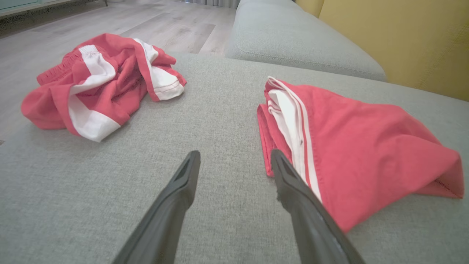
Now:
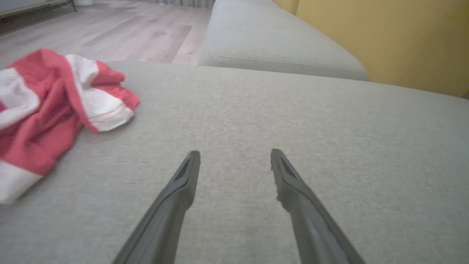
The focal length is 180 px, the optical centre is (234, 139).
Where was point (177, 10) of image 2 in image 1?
[202, 9]
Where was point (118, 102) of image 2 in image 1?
[175, 78]
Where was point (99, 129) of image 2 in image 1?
[160, 98]
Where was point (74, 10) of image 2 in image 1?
[106, 5]
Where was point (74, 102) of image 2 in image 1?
[144, 74]
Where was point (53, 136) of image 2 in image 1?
[126, 99]
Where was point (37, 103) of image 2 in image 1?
[114, 73]
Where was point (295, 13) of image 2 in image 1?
[318, 16]
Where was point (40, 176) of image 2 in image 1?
[119, 125]
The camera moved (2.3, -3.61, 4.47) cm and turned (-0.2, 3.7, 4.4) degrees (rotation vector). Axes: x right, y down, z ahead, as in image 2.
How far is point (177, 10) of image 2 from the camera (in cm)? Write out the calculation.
Match in image 1: (202, 9)
Lens distortion: small
With the camera's turn undone = (202, 9) rotated by (0.2, -3.7, -4.4) degrees = (180, 9)
Parallax in x = 180 - 177 = 3 px, too small to triangulate
Depth ~ 261.5 cm
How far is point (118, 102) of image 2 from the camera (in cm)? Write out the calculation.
Match in image 1: (175, 78)
Lens distortion: small
With the camera's turn undone = (175, 78) rotated by (0.2, -3.7, -4.4) degrees = (157, 81)
Parallax in x = 157 - 118 = 39 px
Pixels from centre = 157 - 234 = -77 px
Depth = (focal length * move right - pixels from centre * move ahead) / parallax = (180 * 2.3 - (-77) * 4.47) / 39 = (414 - (-344.19)) / 39 = 758.19 / 39 = 19.4 cm
